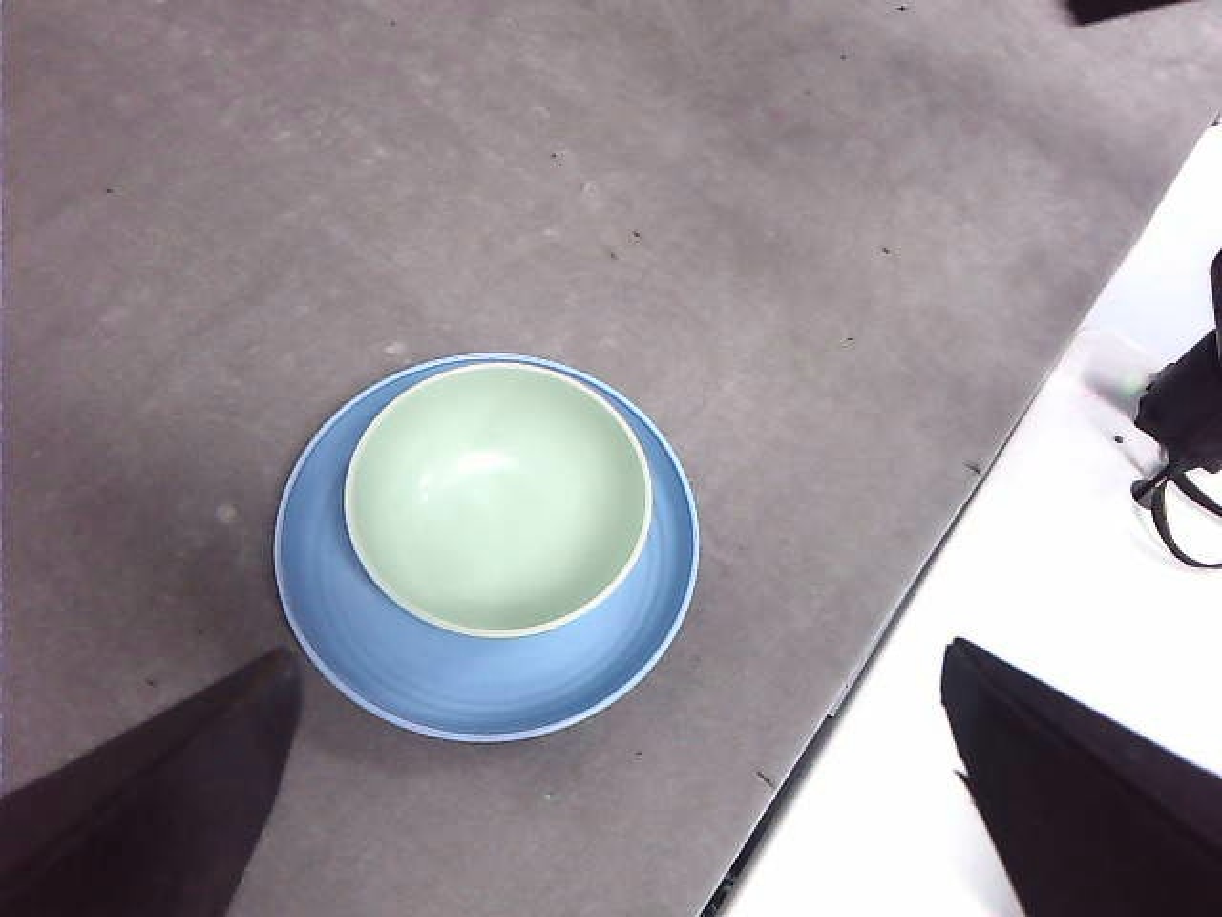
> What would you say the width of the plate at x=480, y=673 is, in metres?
I'd say 0.20 m.
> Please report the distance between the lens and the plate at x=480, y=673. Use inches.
The plate at x=480, y=673 sits about 16 in away.
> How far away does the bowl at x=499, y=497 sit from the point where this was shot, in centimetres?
Around 44 cm.
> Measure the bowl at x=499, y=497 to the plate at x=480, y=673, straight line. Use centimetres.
Estimated: 9 cm.
